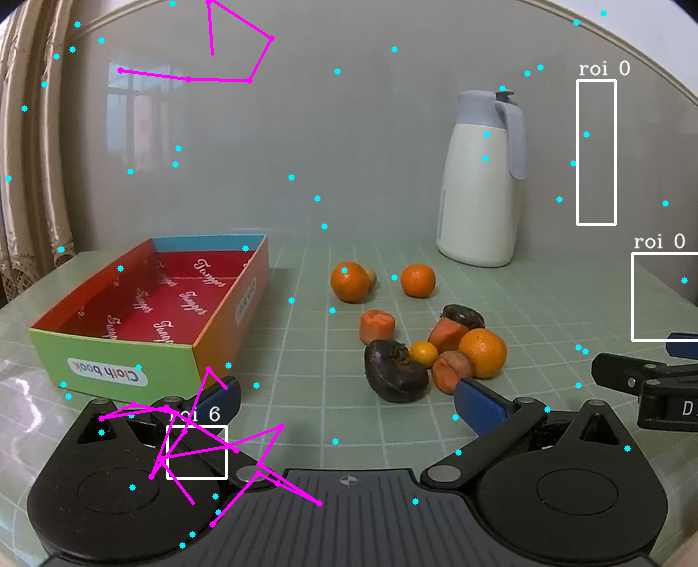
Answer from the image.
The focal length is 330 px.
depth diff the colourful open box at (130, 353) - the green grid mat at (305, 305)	-17 cm
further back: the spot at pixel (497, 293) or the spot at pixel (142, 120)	The spot at pixel (142, 120)
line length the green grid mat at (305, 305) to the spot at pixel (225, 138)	36 cm
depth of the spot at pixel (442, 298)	36 cm
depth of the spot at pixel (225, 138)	48 cm
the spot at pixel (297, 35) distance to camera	41 cm
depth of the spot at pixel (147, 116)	45 cm
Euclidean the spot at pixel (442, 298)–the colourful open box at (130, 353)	31 cm
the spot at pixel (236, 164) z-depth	51 cm
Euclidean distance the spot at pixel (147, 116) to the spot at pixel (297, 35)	31 cm
